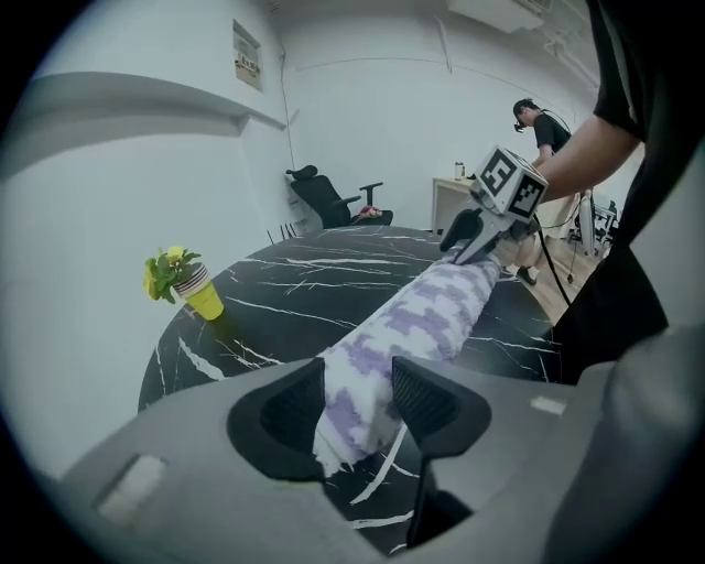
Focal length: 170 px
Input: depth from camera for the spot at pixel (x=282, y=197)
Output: 138cm.
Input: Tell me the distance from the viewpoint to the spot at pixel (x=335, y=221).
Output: 143cm.
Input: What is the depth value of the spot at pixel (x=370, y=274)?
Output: 34cm.
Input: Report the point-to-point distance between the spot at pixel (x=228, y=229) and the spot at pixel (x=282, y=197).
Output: 72cm.
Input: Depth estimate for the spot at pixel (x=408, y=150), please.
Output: 149cm.
